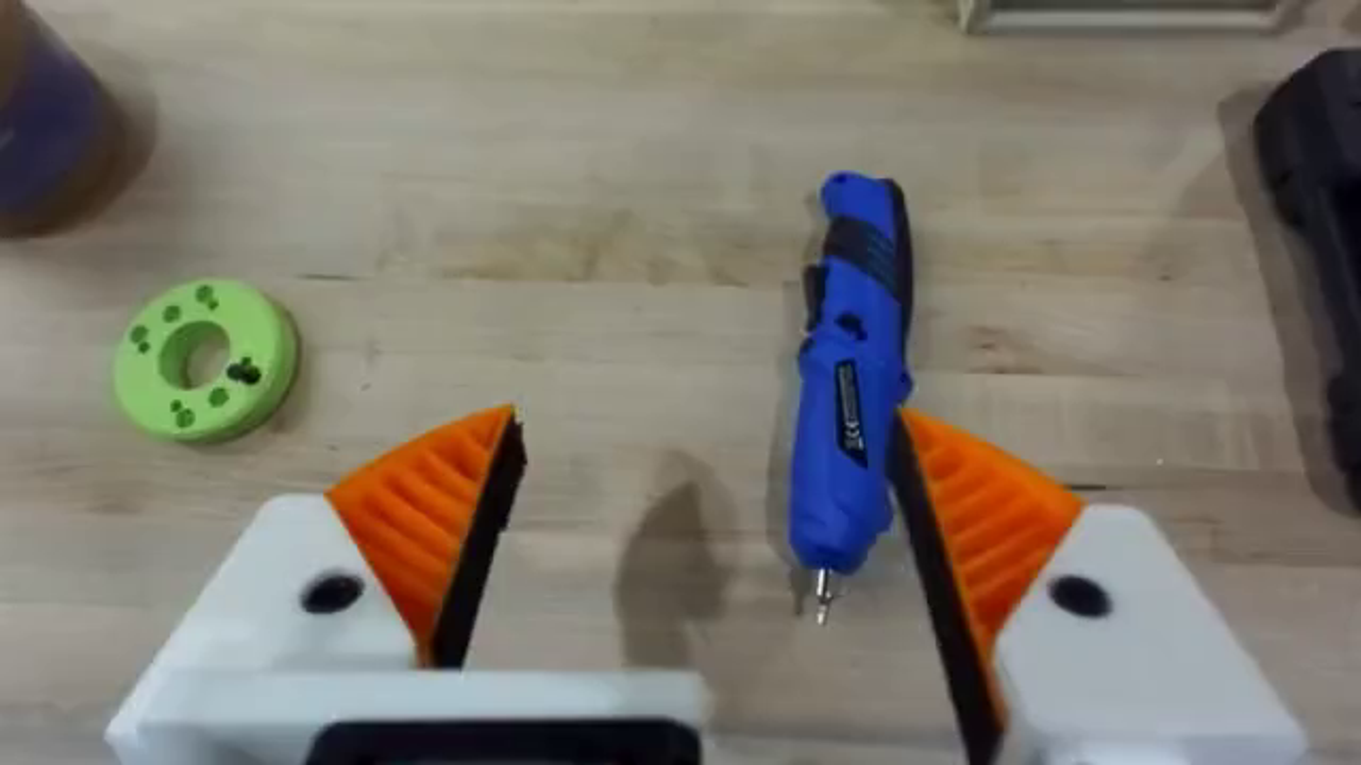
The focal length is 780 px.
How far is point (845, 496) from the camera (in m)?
0.350
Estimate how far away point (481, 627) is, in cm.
38.2
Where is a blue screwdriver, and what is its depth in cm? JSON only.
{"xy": [858, 283], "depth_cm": 38.4}
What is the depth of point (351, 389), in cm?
41.9
